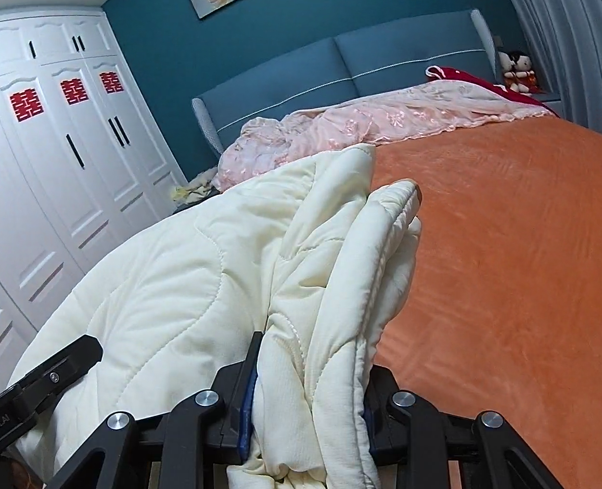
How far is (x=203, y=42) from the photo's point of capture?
1.58 meters

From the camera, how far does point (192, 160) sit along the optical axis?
80.77 inches

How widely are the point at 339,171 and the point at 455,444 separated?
136 mm

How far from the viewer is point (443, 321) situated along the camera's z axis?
36.5cm

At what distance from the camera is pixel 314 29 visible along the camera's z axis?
1462 millimetres

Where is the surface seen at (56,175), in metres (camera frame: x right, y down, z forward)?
(-1.205, -0.374, 1.082)

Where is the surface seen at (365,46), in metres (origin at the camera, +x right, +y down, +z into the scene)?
(0.369, -1.149, 1.421)

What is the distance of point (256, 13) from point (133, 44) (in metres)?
0.99

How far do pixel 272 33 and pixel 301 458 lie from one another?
2.00 meters

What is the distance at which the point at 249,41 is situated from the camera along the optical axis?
5.075 feet

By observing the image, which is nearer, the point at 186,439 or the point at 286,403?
the point at 186,439

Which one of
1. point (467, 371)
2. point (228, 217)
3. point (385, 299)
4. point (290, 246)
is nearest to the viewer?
point (385, 299)

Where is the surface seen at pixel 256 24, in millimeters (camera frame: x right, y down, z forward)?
(-274, -1391, 1490)

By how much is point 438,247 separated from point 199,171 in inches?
76.87

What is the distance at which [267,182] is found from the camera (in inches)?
6.97

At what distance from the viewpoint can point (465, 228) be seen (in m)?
0.52

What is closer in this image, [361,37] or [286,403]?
[286,403]

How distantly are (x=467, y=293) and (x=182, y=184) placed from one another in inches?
83.49

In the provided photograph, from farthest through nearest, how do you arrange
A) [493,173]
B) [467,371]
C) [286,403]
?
[493,173] > [467,371] > [286,403]

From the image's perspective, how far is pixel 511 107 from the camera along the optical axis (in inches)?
39.38

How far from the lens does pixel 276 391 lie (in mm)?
81

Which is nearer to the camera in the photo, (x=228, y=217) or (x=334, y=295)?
(x=334, y=295)

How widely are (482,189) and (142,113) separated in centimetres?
217.5
